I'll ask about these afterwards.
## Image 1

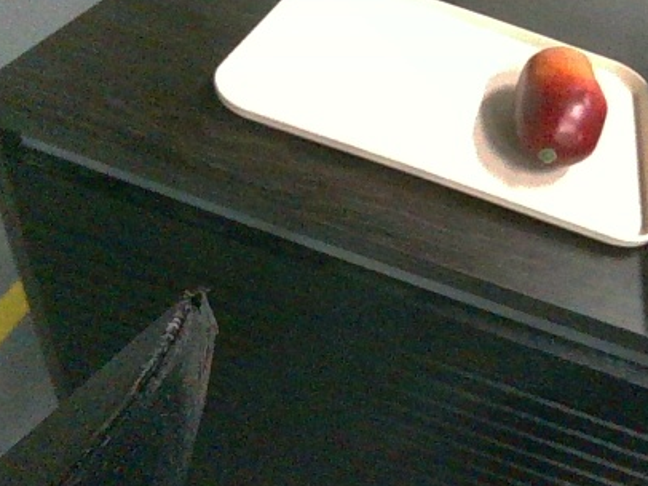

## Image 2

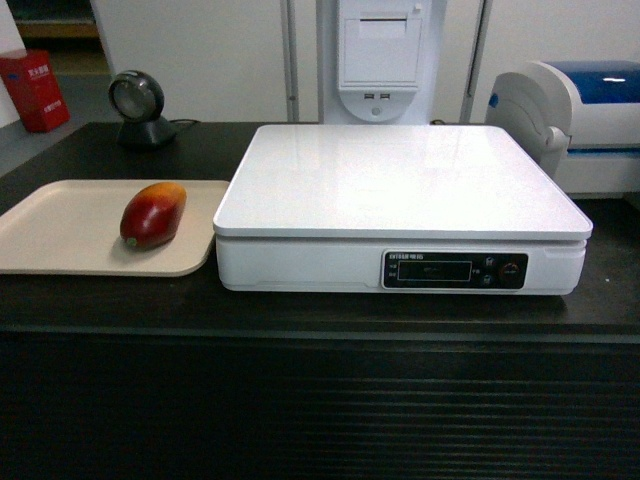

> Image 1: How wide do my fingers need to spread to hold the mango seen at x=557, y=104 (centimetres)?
5.9 centimeters
